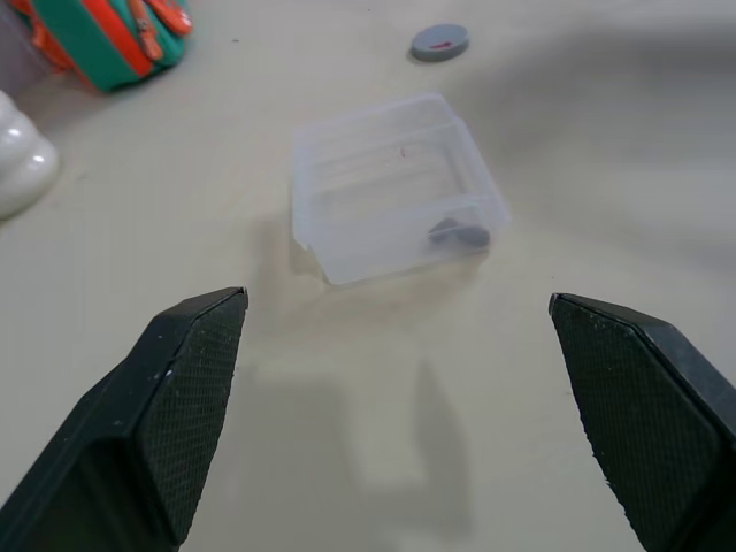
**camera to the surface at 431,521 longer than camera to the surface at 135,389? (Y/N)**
Y.

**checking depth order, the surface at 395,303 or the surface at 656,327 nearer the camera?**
surface at 656,327

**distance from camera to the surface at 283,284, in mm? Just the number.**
262

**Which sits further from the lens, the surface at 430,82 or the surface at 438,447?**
surface at 430,82

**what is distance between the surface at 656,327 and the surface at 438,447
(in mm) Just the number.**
126

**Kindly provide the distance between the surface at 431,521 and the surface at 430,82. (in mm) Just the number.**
321

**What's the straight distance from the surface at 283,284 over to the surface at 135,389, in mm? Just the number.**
201

